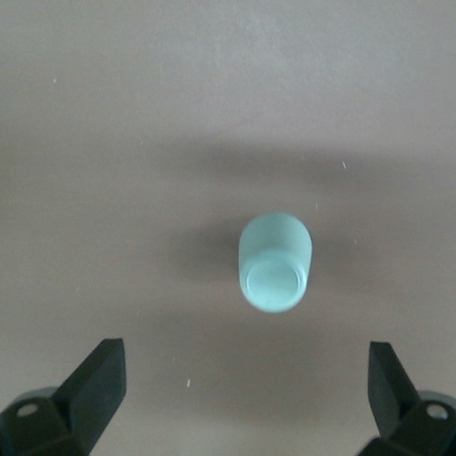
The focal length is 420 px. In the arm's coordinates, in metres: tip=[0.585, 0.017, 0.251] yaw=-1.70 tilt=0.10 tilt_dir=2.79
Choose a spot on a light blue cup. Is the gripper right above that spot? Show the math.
Light blue cup: at (274, 246)
Going straight down, the gripper lands at: (270, 206)
Error right in the image ≈ 0.005 m
Error up in the image ≈ -0.016 m
Image right, in the arm's axes = (cos(yaw), sin(yaw)) = (cos(-1.70), sin(-1.70)) = (-0.129, -0.992)
Image up, in the arm's axes = (-sin(yaw), cos(yaw)) = (0.992, -0.129)
Move = error right × image right + error up × image up = 0.005 × (-0.129, -0.992) + (-0.016) × (0.992, -0.129) = (-0.017, -0.003) m
Goal = tip + move = (0.585, 0.017) + (-0.017, -0.003) = (0.568, 0.014) m
Length of the move = √((-0.017)² + (-0.003)²) = 0.017 m
Lined up (within 0.02 m)? 0.017 < 0.02, so yes
